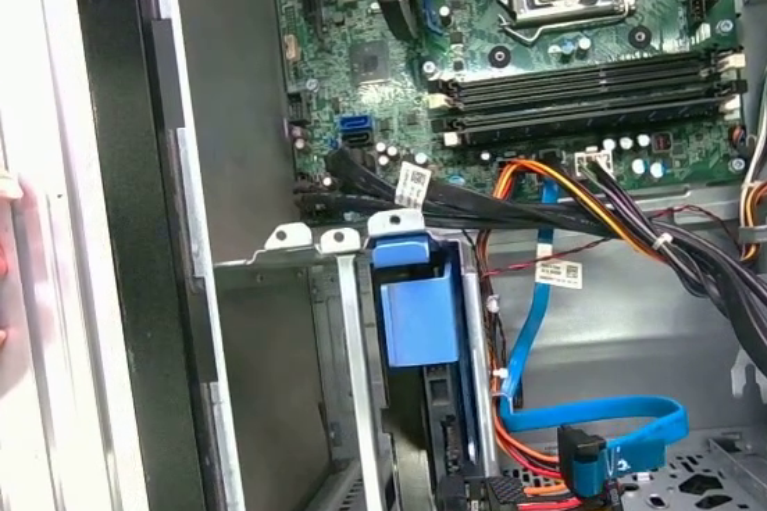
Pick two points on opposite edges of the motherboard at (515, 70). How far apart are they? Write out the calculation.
Real size ~ 24.3 cm
Edge pixels: (285, 70), (742, 70)
Size in pixels = 742 - 285 = 457 px
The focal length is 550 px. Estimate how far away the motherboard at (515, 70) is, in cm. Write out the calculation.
Depth = focal length * real size / size in pixels = 550 * 24.3 / 457 = 29.2 cm
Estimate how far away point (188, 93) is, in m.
0.162
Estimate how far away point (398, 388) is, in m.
0.176
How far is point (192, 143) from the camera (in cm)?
16.1
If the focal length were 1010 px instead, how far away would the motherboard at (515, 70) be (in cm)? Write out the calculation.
Depth = focal length * real size / size in pixels = 1010 * 24.3 / 457 = 53.7 cm
